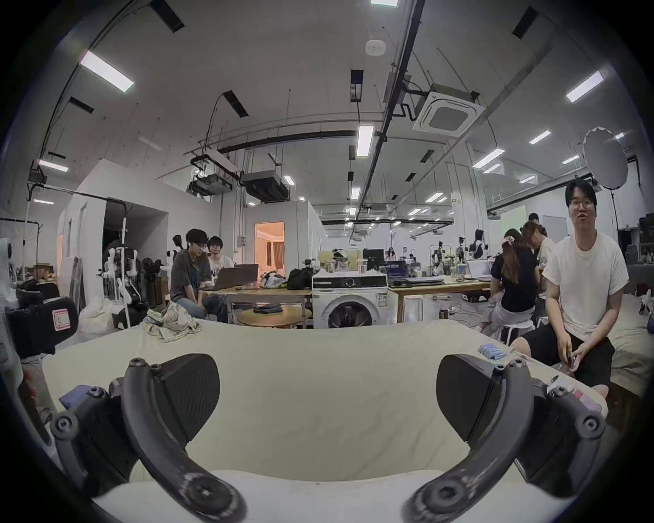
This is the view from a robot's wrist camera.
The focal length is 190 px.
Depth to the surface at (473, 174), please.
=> About 502 centimeters
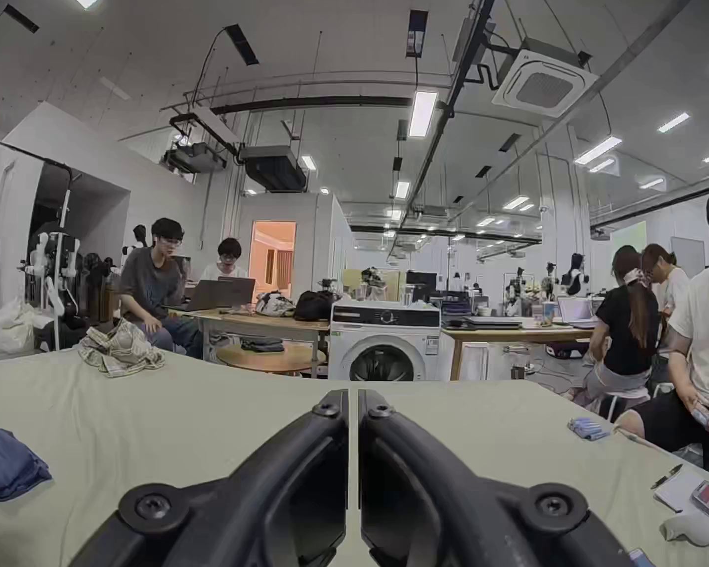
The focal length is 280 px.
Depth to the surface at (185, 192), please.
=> About 529 centimeters
